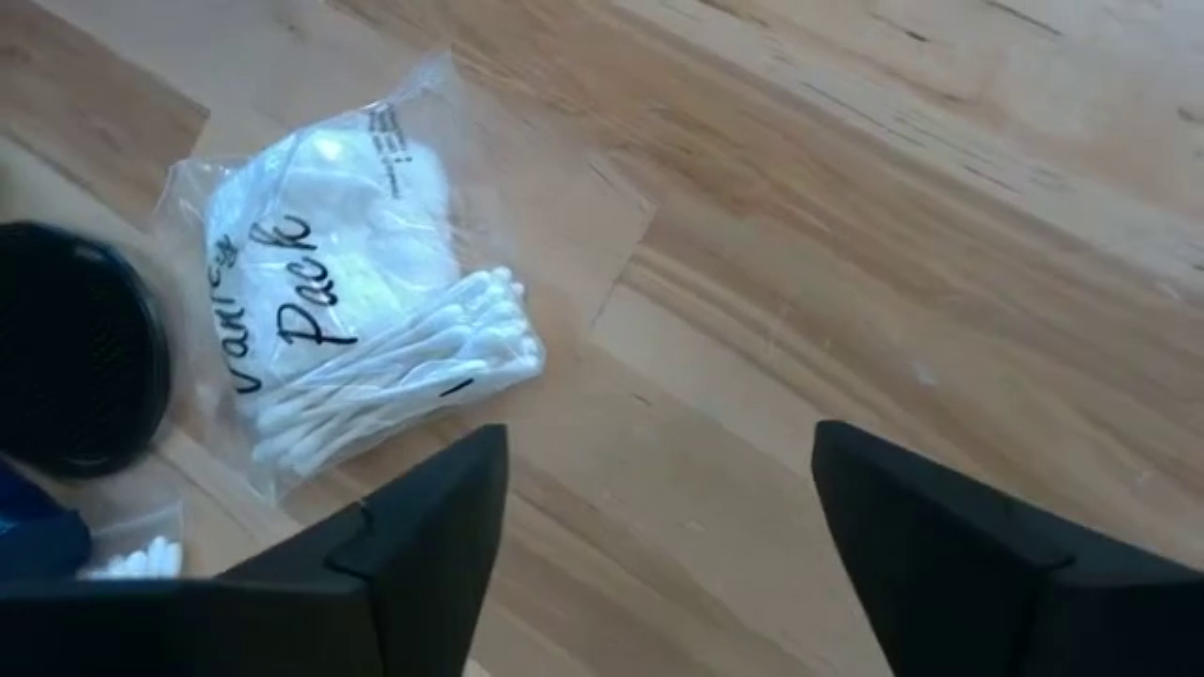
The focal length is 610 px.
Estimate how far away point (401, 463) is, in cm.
17.0
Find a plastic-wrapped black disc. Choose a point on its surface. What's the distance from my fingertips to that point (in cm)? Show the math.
Where the fingertips would meet: pixel (674, 442), depth ≈ 10.9 cm
Plastic-wrapped black disc: pixel (81, 328), depth ≈ 19.0 cm
Ahead = object depth - fingertip depth = 19.0 - 10.9 = 8.1 cm
Right of the fingertips ≈ -17.8 cm
Down from the fingertips ≈ -2.2 cm
Straight-line distance = √(ahead² + right² + down²) = √(8.1² + (-17.8)² + (-2.2)²) = 19.7 cm
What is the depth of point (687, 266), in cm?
15.4
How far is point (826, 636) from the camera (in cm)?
14.3
